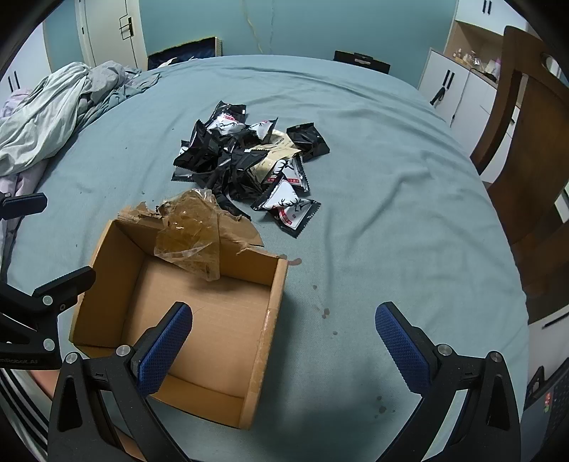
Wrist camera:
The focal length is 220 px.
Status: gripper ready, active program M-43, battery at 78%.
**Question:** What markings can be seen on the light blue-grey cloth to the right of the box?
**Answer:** The cloth has a few small dark stains or spots on it.

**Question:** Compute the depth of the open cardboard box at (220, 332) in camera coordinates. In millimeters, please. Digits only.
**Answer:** 199

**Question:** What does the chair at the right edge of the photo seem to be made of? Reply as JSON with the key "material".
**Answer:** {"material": "wood"}

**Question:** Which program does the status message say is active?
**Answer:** Program M-43

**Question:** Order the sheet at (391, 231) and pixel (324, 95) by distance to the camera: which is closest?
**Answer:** sheet at (391, 231)

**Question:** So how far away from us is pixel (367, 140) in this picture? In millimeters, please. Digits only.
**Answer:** 353

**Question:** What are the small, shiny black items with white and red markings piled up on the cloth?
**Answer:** They are small packets or wrappers, gathered in a loose pile.

